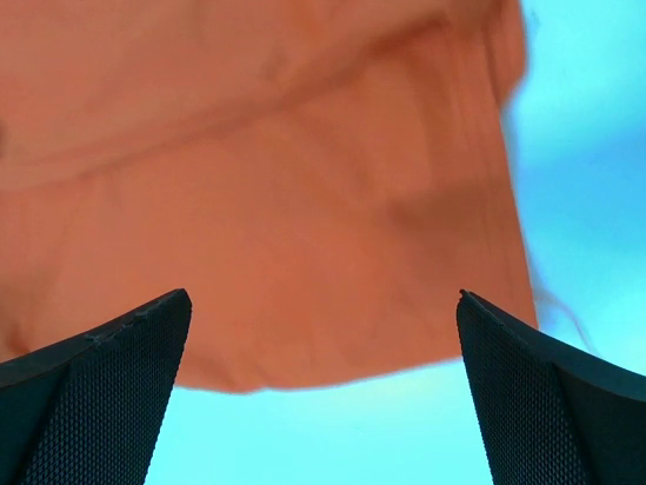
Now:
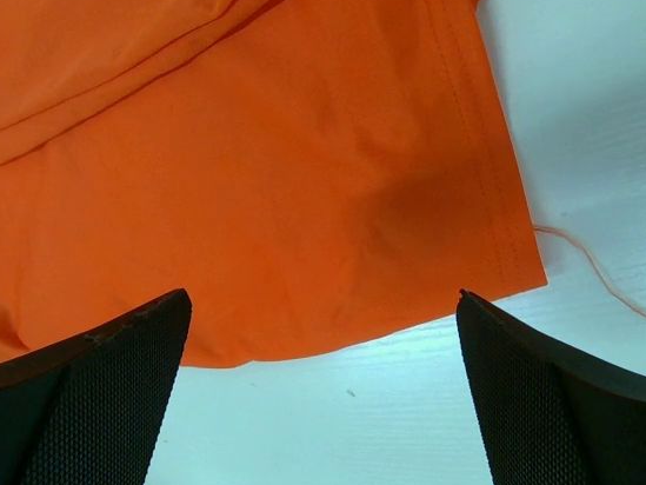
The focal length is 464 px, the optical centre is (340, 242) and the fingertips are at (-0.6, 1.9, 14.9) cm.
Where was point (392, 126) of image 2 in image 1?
[419, 190]
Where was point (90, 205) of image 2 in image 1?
[125, 232]
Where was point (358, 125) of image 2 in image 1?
[389, 187]
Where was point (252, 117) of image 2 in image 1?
[295, 173]
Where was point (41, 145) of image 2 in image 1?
[86, 175]
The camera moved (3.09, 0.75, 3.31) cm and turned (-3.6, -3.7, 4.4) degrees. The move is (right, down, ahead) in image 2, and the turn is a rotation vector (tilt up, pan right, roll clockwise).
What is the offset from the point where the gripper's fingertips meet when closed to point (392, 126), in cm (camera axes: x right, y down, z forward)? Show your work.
Same point in image 1: (419, 190)
Lens distortion: small
Without the rotation = (419, 190) rotated by (3.6, 3.7, -4.4) degrees = (446, 152)
Disparity in x = 446 − 392 = 54 px
Pixels from centre = 446 − 340 = 106 px
Depth = (focal length × move right − pixels from centre × move ahead) / disparity = (464 × 3.09 − 106 × 3.31) / 54 = (1433.76 − 350.86) / 54 = 1082.9 / 54 = 20.1 cm
Right of the camera = (x − centre x) × depth / focal length = (392 − 340) × 20.1 / 464 = 2.3 cm
Down from the camera = (y − centre y) × depth / focal length = (126 − 242) × 20.1 / 464 = -5.0 cm
Offset = (right, down, depth) − fingertips = (2.3, -5.0, 20.1) − (-0.6, 1.9, 14.9) = (2.9, -6.9, 5.2) cm
Is that point where the fingertips would close? no
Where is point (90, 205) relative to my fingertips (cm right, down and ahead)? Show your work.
Same point in image 1: (125, 232)
Lens distortion: small
Without the rotation = (125, 232) rotated by (3.6, 3.7, -4.4) degrees = (159, 218)
Disparity in x = 159 − 90 = 69 px
Pixels from centre = 159 − 340 = -181 px
Depth = (focal length × move right − pixels from centre × move ahead) / disparity = (464 × 3.09 − (-181) × 3.31) / 69 = (1433.76 − (-599.11)) / 69 = 2032.87 / 69 = 29.5 cm
Right of the camera ≈ -16.1 cm
Down from the camera ≈ -2.4 cm
Offset = (right, down, depth) − fingertips = (-16.1, -2.4, 29.5) − (-0.6, 1.9, 14.9) = (-15.5, -4.3, 14.6) cm
Is that point where the fingertips would close? no
